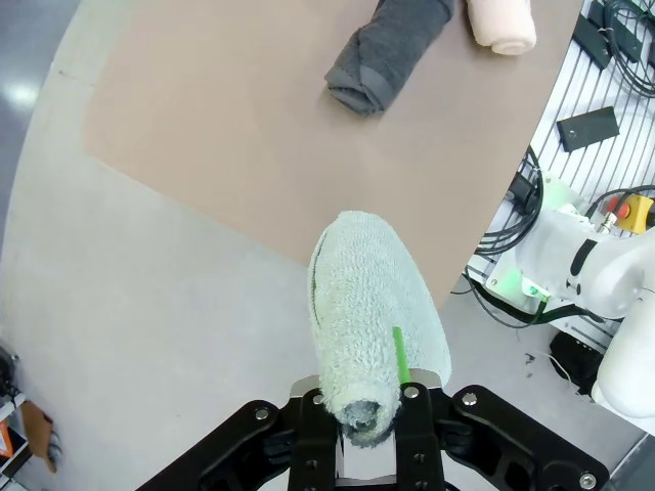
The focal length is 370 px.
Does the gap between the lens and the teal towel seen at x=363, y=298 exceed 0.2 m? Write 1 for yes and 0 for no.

0

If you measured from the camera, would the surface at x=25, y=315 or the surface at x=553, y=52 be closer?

I'd say the surface at x=553, y=52.

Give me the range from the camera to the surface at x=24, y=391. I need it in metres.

1.67 m.

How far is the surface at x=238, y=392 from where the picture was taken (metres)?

It's roughly 1.54 m from the lens.

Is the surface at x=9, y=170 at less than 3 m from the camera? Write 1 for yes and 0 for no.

1

